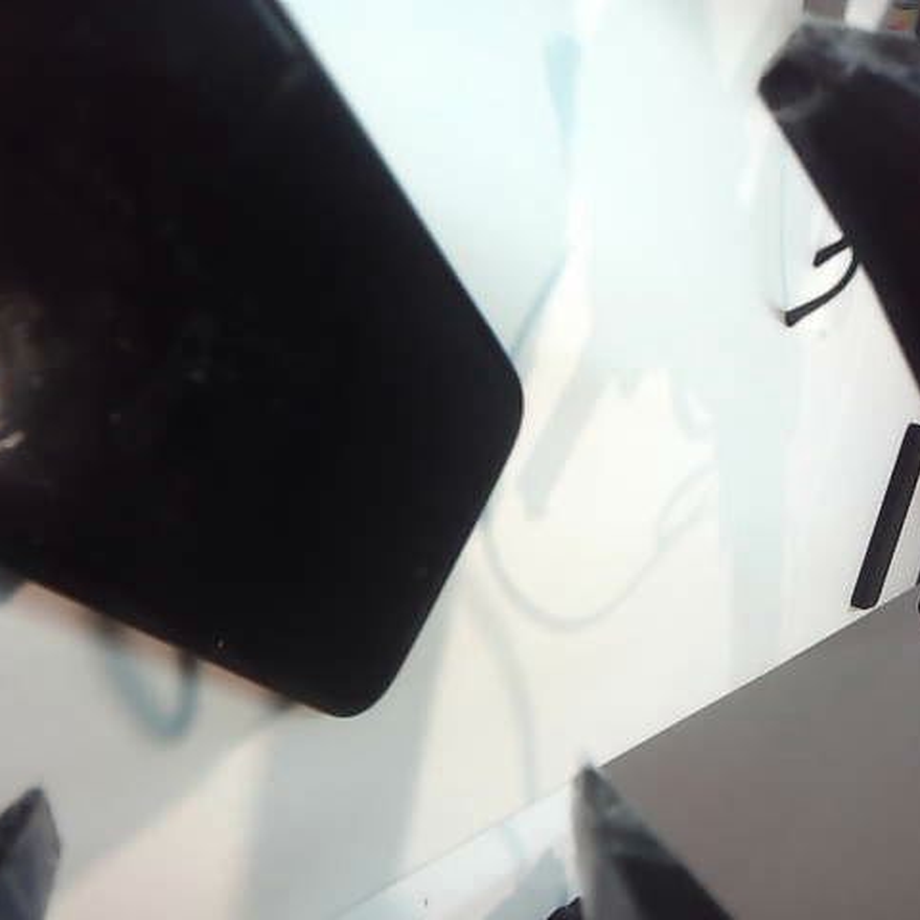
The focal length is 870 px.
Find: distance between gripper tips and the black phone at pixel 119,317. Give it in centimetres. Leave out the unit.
6.2
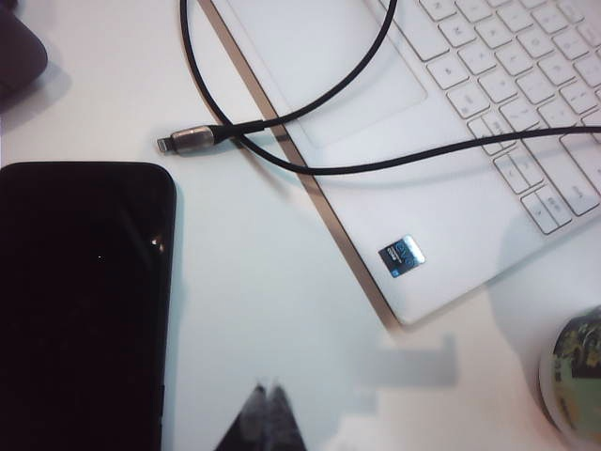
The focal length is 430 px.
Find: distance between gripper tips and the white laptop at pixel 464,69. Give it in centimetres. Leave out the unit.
20.1
